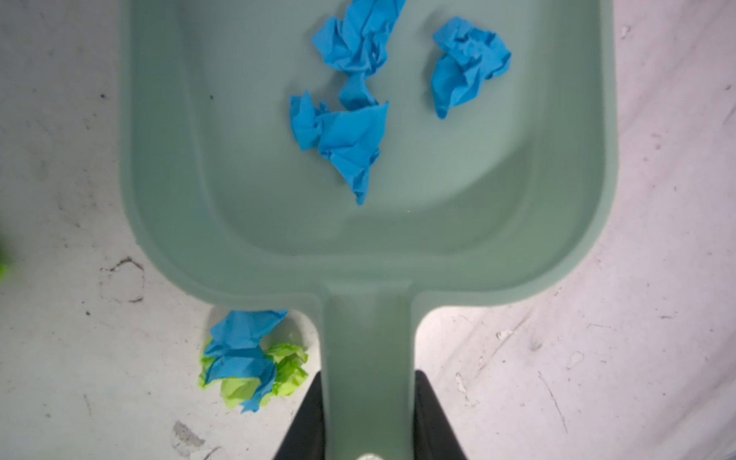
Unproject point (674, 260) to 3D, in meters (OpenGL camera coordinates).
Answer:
(0.141, -0.013, -0.128)

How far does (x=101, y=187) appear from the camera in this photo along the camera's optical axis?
0.389 feet

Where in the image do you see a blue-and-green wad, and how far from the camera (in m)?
(246, 363), 0.119 m

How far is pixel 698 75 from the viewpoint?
4.26 inches

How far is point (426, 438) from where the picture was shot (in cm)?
6.9

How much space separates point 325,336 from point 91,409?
0.527 feet

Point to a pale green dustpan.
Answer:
(237, 224)

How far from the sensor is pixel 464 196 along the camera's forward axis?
0.349 ft

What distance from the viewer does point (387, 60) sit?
0.333 feet

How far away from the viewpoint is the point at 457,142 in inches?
4.12

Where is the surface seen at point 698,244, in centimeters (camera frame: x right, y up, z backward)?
(15.1, -0.6, -12.7)

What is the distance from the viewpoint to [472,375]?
14.4 centimetres

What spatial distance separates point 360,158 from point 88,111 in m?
0.107

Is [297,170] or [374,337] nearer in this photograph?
[374,337]

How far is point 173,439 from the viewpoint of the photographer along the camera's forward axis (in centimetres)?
15.4

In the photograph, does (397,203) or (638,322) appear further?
(638,322)

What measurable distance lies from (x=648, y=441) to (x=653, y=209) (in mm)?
128

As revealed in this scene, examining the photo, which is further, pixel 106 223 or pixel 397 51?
pixel 106 223

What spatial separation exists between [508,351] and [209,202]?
0.489ft
